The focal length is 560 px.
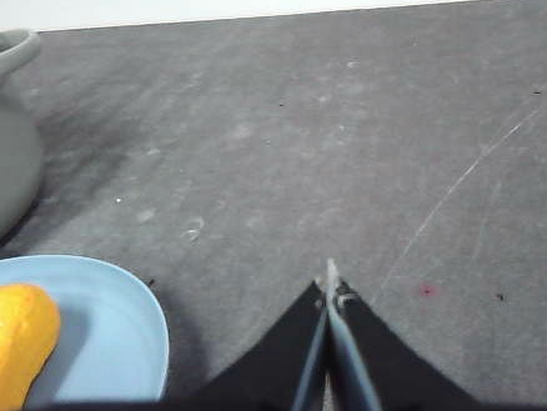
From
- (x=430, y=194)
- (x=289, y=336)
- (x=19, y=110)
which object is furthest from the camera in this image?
(x=19, y=110)

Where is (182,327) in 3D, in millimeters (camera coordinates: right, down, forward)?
(-47, 65, 308)

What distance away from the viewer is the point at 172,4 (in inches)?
30.51

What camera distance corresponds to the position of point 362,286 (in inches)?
12.15

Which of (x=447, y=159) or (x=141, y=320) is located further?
(x=447, y=159)

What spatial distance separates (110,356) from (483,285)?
7.64 inches

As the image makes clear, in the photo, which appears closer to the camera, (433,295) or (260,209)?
(433,295)

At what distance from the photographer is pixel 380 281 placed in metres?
0.309

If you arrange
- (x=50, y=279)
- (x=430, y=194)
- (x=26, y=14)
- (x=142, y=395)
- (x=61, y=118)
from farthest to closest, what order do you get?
1. (x=26, y=14)
2. (x=61, y=118)
3. (x=430, y=194)
4. (x=50, y=279)
5. (x=142, y=395)

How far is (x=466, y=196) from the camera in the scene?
1.175ft

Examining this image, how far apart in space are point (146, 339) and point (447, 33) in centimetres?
48.7

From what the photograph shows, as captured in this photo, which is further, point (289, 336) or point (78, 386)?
point (78, 386)

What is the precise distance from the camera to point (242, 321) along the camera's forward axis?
0.304 metres

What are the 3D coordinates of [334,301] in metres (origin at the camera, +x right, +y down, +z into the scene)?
(0.012, 0.020, 0.115)

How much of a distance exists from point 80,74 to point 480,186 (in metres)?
0.491

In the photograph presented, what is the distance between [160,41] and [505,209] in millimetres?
530

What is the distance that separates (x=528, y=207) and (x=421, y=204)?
0.217ft

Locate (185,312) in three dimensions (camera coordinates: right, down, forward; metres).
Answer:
(-0.047, 0.058, 0.317)

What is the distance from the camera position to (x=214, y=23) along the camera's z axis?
2.532ft

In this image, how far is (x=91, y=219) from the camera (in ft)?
1.349

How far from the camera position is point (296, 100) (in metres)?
0.524

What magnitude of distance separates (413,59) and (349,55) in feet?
0.241

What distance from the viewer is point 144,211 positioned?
40.9 cm
